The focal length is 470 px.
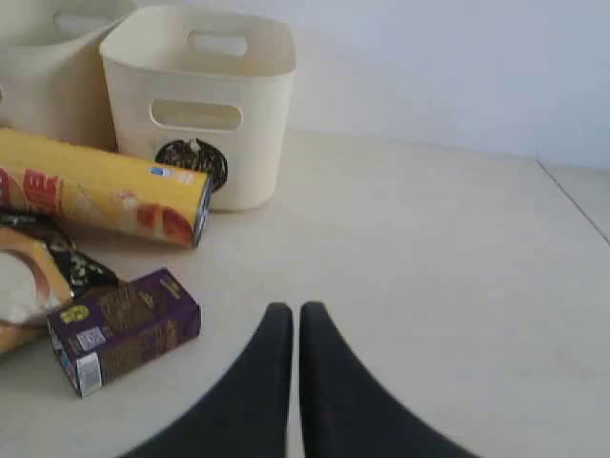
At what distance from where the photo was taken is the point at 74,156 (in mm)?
390

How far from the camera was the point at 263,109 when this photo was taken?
16.80 inches

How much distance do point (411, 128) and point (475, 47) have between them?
0.132 metres

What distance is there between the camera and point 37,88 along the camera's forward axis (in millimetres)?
414

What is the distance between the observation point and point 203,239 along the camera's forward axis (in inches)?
17.48

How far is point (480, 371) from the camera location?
1.147ft

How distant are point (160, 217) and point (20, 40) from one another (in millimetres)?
375

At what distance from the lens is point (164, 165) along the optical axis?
412mm

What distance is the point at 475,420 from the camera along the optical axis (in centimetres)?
31.5

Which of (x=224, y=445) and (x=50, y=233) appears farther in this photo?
(x=50, y=233)

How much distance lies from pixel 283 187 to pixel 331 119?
0.591 feet

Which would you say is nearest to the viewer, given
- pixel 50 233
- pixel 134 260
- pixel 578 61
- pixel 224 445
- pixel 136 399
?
pixel 224 445

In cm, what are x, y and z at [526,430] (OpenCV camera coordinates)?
(14.7, 14.6, 31.2)

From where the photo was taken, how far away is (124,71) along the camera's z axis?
0.393 metres

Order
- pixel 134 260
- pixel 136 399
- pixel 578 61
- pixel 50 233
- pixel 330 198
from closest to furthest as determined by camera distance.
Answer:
pixel 136 399, pixel 50 233, pixel 134 260, pixel 330 198, pixel 578 61

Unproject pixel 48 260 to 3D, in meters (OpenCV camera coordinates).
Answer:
(-0.180, 0.037, 0.335)

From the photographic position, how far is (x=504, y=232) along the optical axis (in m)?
0.517

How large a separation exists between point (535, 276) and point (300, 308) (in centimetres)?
41.3

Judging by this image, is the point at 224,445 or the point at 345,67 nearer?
the point at 224,445

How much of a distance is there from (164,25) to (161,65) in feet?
0.157

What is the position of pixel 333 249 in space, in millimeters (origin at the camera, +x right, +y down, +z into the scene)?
(29, 40, 454)

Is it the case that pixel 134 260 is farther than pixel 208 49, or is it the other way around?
pixel 208 49

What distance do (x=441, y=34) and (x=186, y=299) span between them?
0.470m
